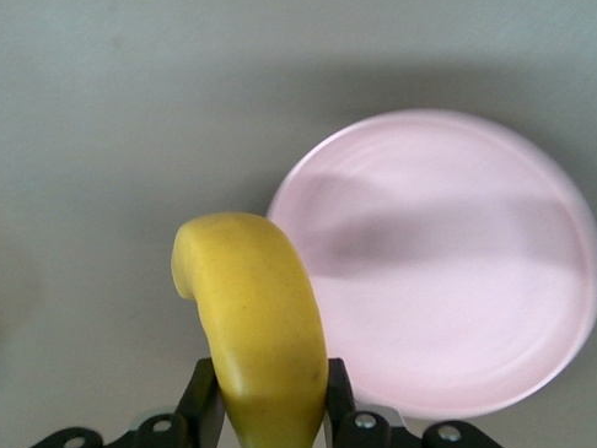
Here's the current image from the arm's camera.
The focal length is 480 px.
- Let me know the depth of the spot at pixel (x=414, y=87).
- Around 27.9 cm.
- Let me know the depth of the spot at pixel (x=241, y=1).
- Around 30.3 cm.
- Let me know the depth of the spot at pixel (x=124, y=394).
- Around 46.0 cm.
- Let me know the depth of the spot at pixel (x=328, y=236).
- Around 32.0 cm.
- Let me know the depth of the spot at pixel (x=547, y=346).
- Around 27.9 cm.
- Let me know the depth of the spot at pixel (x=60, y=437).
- Around 11.0 cm.
